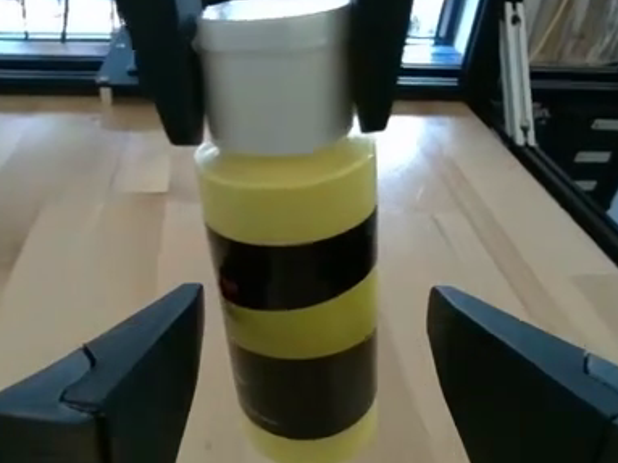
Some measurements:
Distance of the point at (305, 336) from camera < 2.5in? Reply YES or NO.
NO
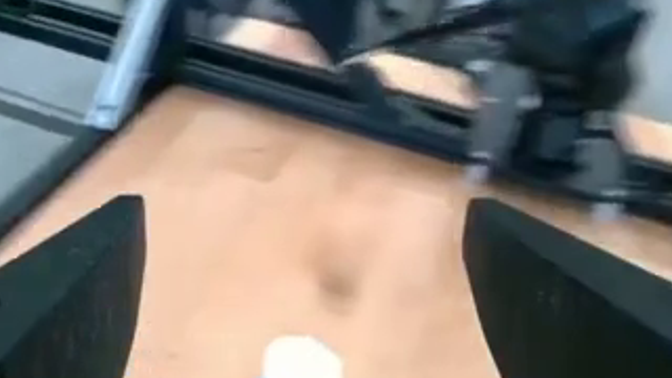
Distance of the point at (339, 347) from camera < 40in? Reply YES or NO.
YES
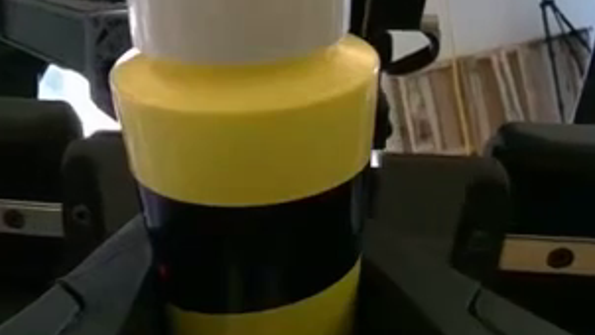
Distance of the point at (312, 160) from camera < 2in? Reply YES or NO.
NO
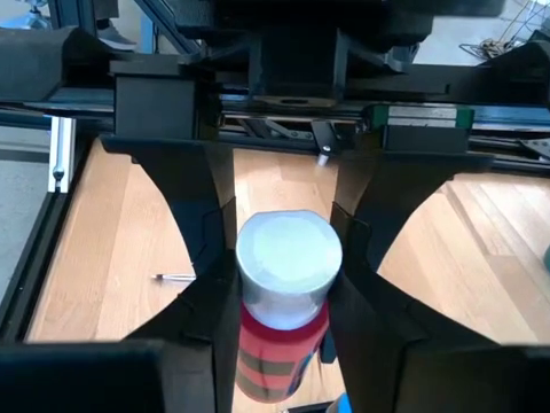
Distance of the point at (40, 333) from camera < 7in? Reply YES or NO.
NO
